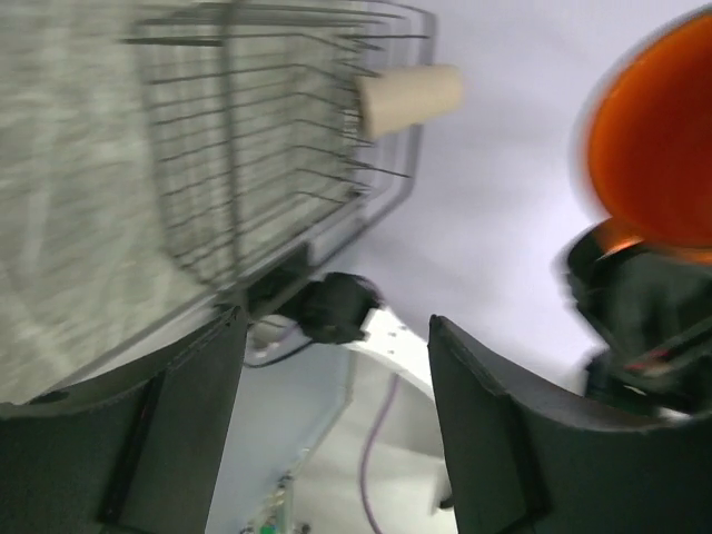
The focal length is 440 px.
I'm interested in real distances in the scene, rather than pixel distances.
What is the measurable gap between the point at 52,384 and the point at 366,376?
0.745 meters

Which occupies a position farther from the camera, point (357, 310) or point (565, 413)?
point (357, 310)

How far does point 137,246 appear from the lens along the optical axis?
38.8cm

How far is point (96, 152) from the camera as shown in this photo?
0.328m

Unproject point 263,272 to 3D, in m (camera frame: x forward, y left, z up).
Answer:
(0.580, 0.122, -0.003)

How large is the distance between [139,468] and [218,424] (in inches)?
1.76

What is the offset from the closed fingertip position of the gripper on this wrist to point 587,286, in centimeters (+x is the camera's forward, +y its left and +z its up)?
(8.5, -13.2, 0.9)

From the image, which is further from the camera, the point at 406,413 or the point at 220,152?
the point at 406,413

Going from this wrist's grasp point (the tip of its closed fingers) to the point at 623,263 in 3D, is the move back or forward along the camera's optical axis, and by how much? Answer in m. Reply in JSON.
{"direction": "forward", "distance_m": 0.050}

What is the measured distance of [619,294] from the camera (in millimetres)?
213

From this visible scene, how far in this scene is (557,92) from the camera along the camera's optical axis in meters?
0.601

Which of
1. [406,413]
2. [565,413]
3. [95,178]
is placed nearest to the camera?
[565,413]

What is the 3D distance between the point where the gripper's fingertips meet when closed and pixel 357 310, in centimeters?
38.7

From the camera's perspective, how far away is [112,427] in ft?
0.226

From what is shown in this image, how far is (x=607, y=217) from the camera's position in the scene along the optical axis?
0.590 feet

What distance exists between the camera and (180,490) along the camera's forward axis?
96 mm

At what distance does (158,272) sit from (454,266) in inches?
20.77

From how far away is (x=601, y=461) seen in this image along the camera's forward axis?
1.88 inches

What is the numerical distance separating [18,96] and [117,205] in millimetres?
104

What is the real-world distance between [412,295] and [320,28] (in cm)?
50.6

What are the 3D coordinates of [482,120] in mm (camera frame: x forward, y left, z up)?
(662, -195, 228)

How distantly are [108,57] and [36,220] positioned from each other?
130 millimetres

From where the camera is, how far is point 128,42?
32.5 cm

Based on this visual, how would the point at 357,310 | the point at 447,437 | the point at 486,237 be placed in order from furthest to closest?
the point at 486,237 → the point at 357,310 → the point at 447,437

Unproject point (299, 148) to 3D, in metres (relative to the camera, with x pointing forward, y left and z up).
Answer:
(0.577, 0.073, 0.161)

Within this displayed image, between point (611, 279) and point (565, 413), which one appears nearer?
point (565, 413)

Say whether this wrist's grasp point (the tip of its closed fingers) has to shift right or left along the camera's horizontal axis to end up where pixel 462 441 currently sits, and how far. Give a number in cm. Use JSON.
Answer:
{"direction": "right", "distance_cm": 3.2}
